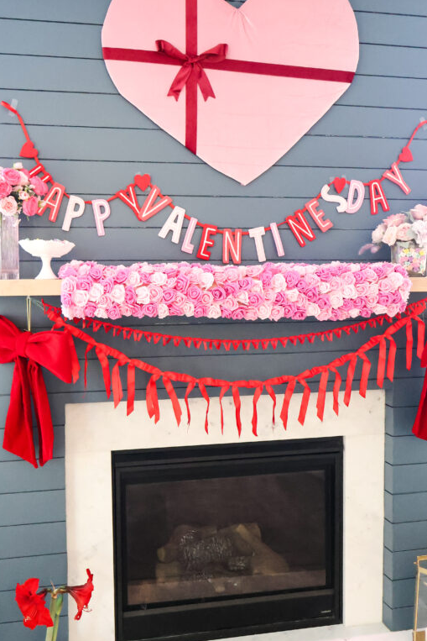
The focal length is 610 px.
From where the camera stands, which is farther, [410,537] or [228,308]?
[410,537]

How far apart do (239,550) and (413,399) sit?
0.90 meters

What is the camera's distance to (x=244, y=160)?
2150 mm

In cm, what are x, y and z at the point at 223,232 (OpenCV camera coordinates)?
(4, -31, 214)

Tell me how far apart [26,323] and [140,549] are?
37.5 inches

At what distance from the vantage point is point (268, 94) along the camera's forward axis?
215 centimetres

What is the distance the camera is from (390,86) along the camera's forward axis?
225cm

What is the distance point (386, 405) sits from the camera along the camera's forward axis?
7.79ft

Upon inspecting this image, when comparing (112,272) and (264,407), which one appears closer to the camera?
(112,272)

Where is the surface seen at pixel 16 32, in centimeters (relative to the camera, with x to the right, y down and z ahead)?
(-64, -94, 198)

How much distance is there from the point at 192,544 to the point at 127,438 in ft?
1.74

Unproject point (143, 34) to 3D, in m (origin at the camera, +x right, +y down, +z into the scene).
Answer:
(-0.24, -0.97, 2.05)

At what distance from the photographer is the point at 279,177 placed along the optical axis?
2.19 meters

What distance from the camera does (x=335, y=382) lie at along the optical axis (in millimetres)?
2216

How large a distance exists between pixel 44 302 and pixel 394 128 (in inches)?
56.0

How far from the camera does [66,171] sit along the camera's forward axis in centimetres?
205

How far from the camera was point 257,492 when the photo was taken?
2.36 metres

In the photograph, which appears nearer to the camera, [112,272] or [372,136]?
[112,272]

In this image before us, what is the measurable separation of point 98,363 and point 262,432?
0.67 m

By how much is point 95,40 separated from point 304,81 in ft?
2.44

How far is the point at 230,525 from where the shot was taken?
2.38m
